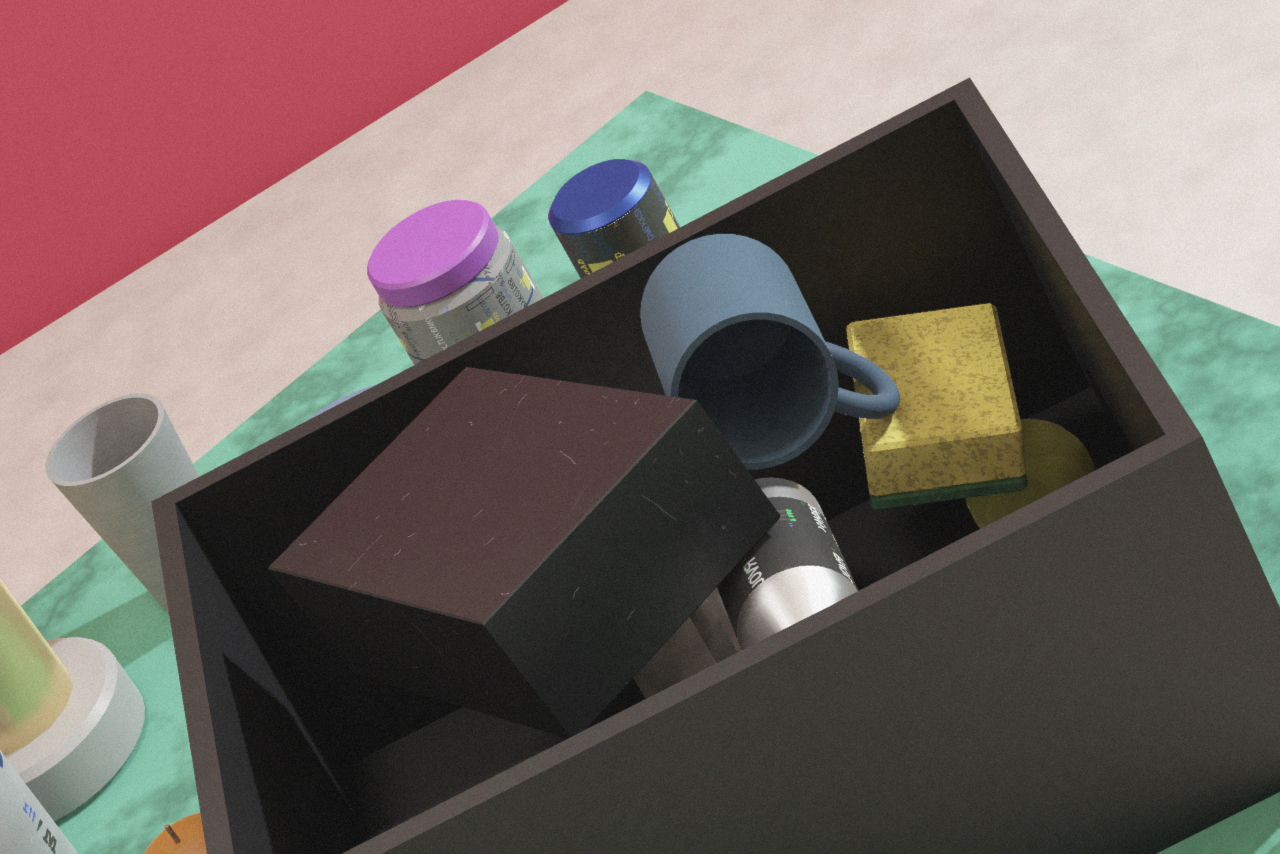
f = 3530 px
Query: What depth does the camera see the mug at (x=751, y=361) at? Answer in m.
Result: 1.51m
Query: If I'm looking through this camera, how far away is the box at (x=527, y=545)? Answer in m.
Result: 1.35m
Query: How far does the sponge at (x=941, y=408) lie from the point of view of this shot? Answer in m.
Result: 1.47m
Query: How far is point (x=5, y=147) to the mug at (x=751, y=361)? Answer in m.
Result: 2.58m
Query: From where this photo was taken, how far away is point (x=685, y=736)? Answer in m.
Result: 1.29m
